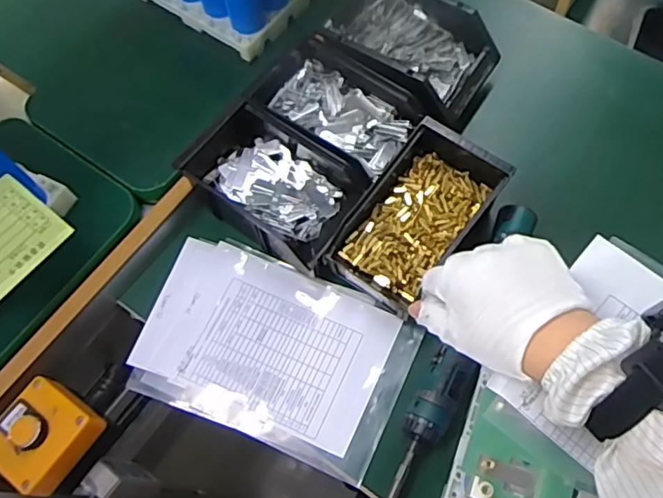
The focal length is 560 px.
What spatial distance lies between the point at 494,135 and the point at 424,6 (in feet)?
0.550

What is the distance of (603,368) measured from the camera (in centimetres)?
31.9

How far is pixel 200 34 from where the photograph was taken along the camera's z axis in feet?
2.207

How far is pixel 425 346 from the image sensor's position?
0.540 meters

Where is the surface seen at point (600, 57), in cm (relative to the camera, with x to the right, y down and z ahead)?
(33.1, -23.6, 68.5)

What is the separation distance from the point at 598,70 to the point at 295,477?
0.947 m

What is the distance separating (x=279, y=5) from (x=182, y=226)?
27.2 cm

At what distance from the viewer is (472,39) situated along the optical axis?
64.6 cm

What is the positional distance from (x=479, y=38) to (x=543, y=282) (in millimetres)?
383

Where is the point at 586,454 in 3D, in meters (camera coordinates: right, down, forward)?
(0.165, 0.133, 0.350)

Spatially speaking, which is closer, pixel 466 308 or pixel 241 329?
pixel 466 308

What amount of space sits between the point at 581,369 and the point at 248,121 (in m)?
0.424

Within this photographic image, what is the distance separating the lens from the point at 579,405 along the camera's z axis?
1.032 feet

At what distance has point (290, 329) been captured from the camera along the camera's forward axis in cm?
56.0

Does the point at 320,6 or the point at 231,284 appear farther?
the point at 320,6

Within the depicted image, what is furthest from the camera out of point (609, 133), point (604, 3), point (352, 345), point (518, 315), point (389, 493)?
point (604, 3)

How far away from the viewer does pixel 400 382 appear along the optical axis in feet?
1.735

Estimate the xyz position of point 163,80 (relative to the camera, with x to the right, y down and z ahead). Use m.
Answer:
(-0.197, -0.197, 0.679)

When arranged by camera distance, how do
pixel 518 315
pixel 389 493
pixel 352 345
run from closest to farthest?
pixel 518 315, pixel 389 493, pixel 352 345

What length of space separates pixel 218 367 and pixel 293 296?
0.331 feet

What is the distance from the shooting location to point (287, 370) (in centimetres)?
54.4

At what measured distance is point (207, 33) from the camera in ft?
2.158

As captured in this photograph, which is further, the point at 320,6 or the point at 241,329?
the point at 320,6
